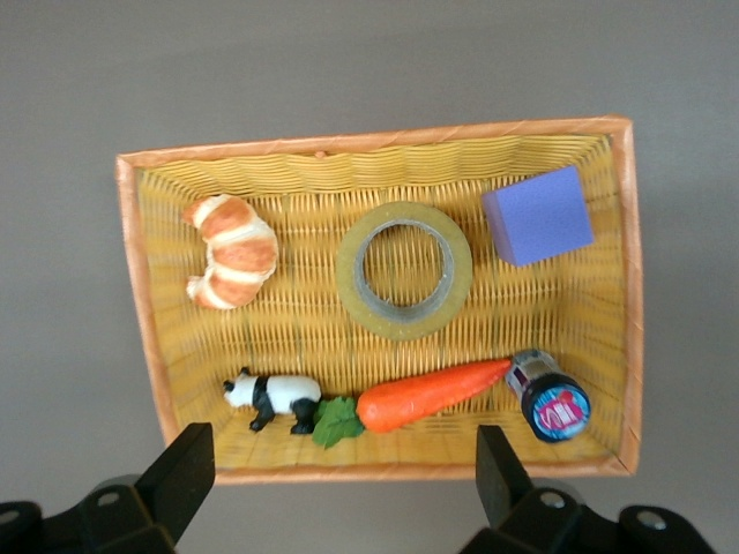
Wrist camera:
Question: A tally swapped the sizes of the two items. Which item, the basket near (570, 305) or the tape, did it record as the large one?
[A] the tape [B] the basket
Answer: A

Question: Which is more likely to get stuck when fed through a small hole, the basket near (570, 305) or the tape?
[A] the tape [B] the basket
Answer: B

